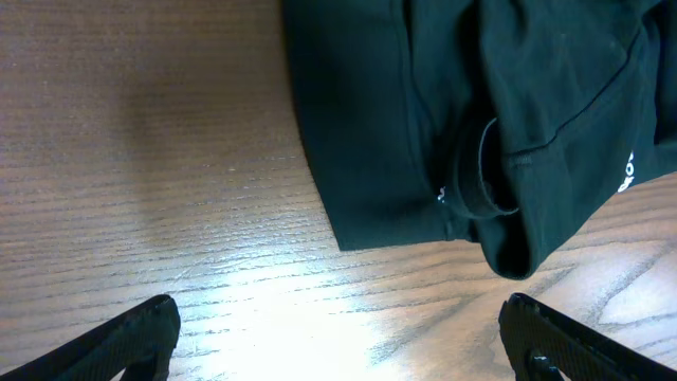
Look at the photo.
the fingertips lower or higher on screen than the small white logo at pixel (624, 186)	lower
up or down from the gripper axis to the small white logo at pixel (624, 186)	down
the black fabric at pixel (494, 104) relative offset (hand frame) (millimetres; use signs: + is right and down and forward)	[84, -33, 118]
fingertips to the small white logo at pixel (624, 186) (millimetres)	233
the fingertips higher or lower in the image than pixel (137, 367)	higher
